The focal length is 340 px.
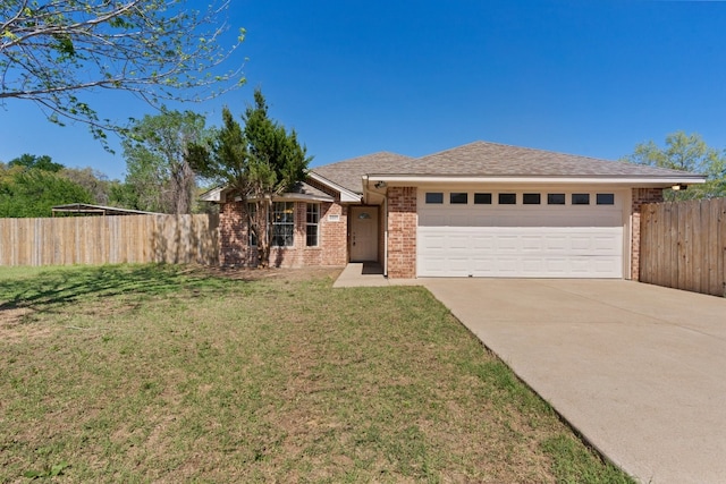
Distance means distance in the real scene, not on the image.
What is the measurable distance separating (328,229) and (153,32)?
8254 millimetres

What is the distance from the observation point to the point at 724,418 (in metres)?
2.45

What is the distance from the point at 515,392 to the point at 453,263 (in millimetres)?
6422

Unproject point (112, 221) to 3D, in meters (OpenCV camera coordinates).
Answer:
(-10.19, -0.83, 13.73)

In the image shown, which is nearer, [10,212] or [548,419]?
[548,419]

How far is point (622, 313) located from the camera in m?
5.51

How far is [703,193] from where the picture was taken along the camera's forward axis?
25.4m

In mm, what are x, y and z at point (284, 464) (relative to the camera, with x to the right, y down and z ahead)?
(-488, 1376, 2086)

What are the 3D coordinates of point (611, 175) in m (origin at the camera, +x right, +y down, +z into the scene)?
(6.16, -1.66, 8.34)

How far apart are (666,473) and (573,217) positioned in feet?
27.6

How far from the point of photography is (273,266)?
496 inches

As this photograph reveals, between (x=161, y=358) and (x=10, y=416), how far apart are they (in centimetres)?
126

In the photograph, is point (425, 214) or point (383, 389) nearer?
point (383, 389)

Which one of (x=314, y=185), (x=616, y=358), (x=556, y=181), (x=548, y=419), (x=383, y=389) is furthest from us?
(x=314, y=185)

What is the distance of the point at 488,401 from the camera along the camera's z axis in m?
2.78

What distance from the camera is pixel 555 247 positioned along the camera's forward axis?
9094mm

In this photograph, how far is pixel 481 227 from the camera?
9.13m

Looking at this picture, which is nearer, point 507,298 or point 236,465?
point 236,465

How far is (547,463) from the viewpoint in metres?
2.06

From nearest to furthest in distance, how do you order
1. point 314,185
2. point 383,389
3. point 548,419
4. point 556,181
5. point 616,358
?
1. point 548,419
2. point 383,389
3. point 616,358
4. point 556,181
5. point 314,185

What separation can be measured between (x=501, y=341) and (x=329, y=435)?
2.63 m

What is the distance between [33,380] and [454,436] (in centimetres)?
395

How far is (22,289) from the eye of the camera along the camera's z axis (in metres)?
8.20
